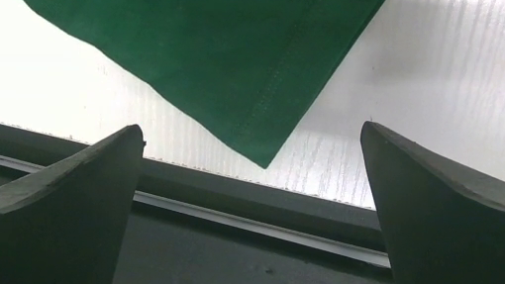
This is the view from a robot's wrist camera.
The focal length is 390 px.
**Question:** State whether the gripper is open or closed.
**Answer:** The gripper is open, with its two jaws wide apart.

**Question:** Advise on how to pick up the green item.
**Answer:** Pinch it gently near its pointed corner and lift slowly so it doesn't slip or bunch up.

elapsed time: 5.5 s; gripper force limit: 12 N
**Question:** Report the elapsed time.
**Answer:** 5.5 s

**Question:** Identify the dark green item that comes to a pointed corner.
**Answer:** It looks like a piece of fabric, such as a cloth or napkin.

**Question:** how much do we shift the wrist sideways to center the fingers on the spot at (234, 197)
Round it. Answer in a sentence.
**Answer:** The left/right displacement of the spot at (234, 197) relative to the tool tip is 1 centimeter left.

